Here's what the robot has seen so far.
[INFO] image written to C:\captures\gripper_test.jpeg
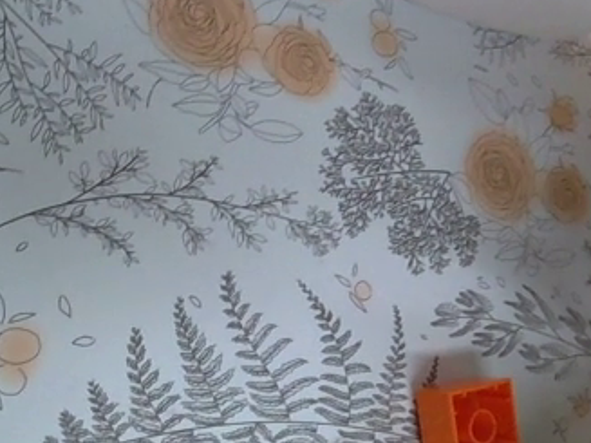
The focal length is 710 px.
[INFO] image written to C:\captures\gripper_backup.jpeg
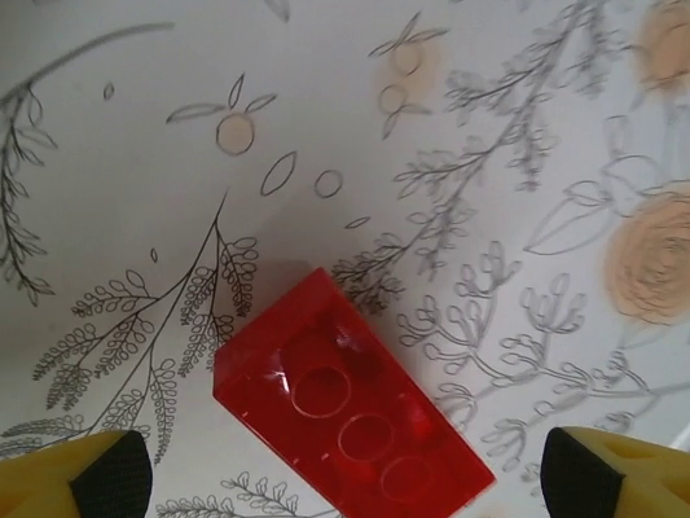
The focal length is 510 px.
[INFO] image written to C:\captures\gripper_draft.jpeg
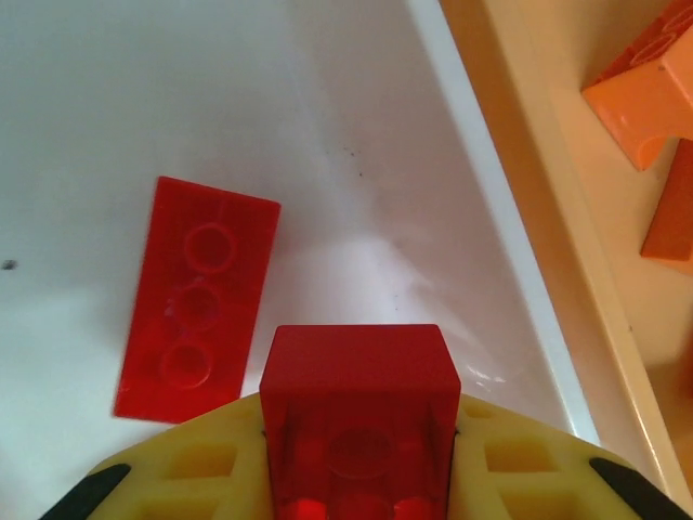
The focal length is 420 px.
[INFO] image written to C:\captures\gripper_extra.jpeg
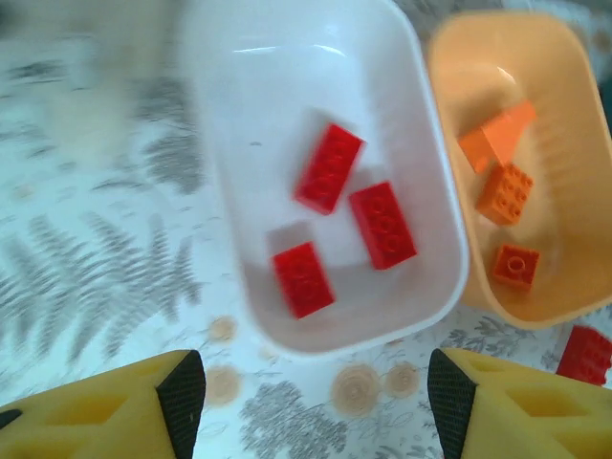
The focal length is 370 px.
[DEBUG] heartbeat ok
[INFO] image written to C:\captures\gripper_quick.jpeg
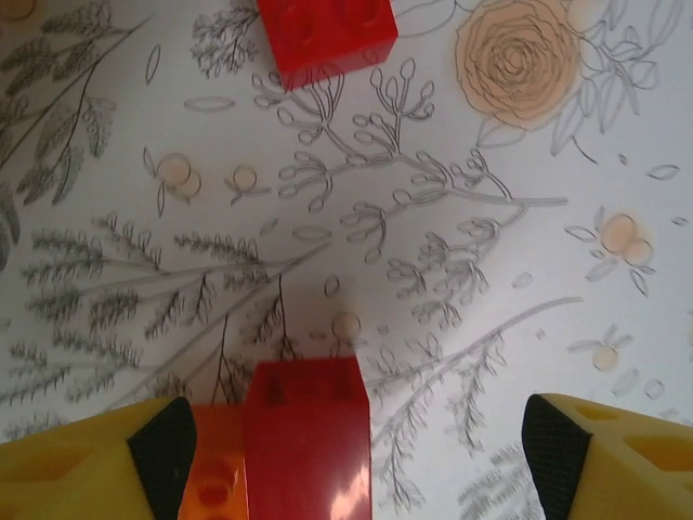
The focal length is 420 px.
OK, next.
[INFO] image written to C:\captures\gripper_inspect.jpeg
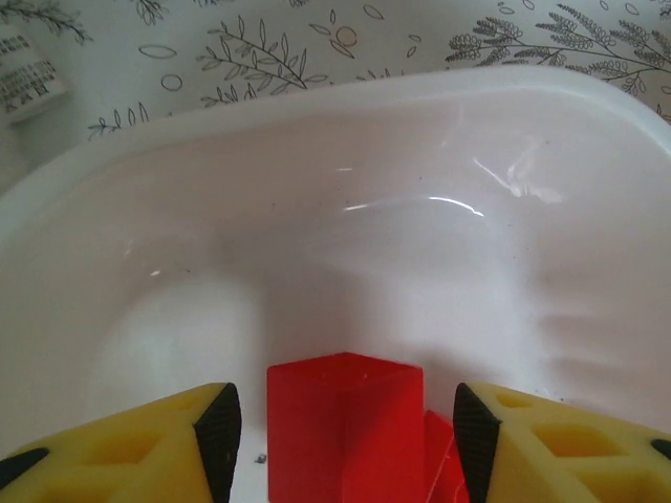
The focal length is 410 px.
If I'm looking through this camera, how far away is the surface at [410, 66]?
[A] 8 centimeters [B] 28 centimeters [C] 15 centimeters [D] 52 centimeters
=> [C]
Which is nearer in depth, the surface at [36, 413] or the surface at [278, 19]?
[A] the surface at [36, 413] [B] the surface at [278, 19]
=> [A]
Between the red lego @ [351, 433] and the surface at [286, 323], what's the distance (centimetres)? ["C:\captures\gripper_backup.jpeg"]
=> 3 centimeters
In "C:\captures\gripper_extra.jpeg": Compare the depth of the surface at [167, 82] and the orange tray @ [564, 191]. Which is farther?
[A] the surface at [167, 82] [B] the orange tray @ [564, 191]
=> [B]
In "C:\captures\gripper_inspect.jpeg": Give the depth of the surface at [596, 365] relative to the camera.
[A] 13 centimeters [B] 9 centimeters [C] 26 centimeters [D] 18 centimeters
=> [A]
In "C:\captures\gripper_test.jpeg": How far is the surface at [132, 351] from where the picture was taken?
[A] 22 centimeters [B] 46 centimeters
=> [A]
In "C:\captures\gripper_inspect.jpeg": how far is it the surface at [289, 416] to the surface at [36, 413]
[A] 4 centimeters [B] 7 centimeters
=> [B]
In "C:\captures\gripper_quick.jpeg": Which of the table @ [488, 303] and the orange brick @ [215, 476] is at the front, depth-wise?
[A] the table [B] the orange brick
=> [B]
